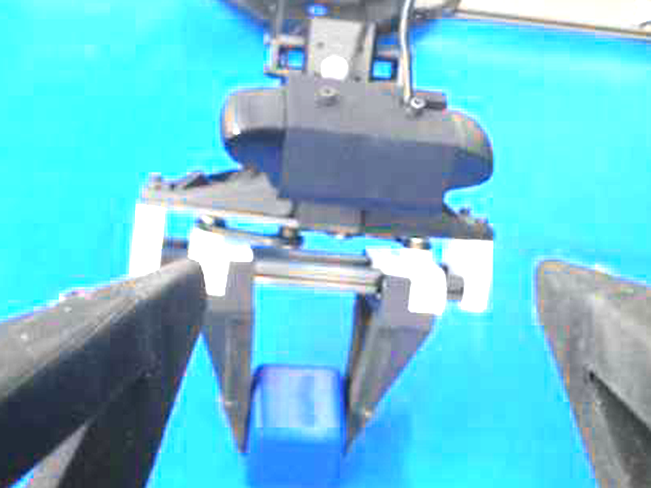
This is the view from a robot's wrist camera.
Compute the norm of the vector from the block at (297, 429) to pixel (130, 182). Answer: Around 23.1 centimeters, point to point.
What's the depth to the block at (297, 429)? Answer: Roughly 42.0 centimeters from the viewpoint.
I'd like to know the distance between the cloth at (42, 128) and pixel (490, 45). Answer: Straight line: 32.9 centimeters.
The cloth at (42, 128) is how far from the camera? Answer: 61.9 centimeters from the camera.
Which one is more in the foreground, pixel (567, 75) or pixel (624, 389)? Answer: Pixel (624, 389) is in front.
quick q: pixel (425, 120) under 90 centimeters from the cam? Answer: yes
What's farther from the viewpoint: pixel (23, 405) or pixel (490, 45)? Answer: Pixel (490, 45) is the more distant one.
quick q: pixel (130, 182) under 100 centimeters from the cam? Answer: yes
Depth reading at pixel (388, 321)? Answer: Its depth is about 39.7 centimeters.
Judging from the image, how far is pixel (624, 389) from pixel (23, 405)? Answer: About 6.5 centimeters, straight-line.
